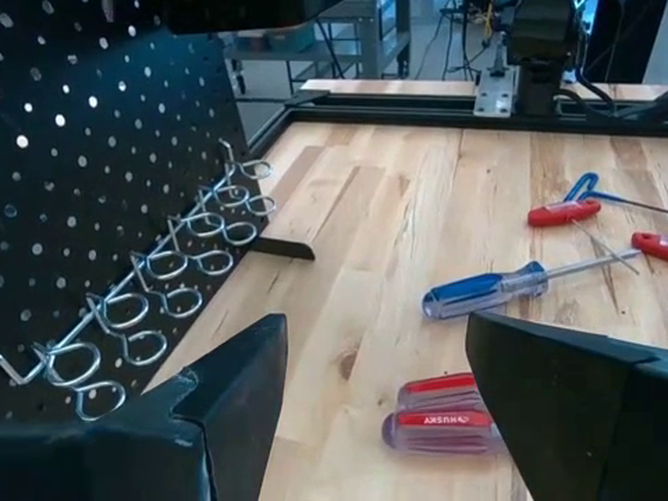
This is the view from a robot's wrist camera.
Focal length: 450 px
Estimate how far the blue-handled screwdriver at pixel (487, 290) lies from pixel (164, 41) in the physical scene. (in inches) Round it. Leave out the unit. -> 12
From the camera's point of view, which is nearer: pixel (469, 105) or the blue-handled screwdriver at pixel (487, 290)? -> blue-handled screwdriver at pixel (487, 290)
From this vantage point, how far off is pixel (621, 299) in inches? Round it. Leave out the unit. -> 15
